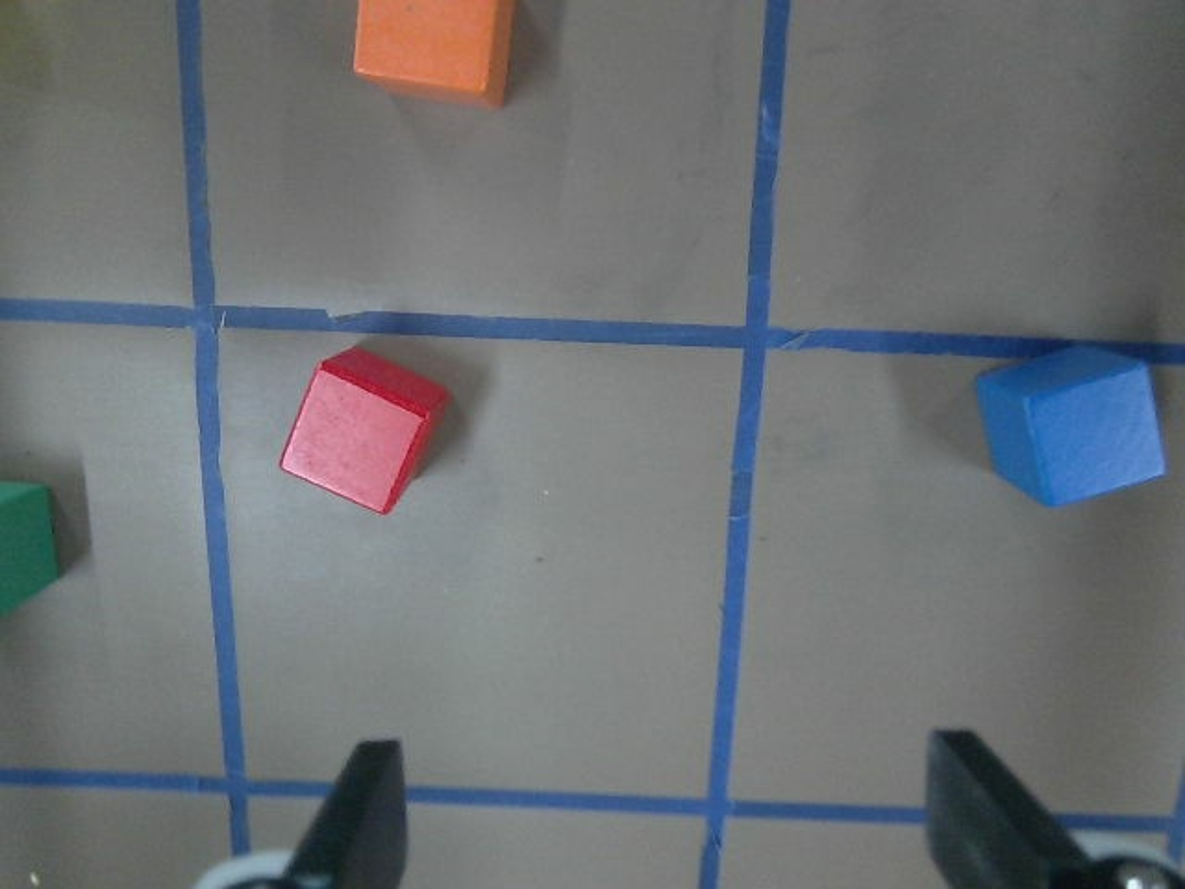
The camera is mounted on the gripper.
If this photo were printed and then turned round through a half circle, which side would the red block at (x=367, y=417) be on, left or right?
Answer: right
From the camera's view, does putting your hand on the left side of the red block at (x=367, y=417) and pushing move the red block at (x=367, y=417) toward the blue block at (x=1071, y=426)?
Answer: yes
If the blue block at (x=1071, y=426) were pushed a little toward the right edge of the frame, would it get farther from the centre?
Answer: yes
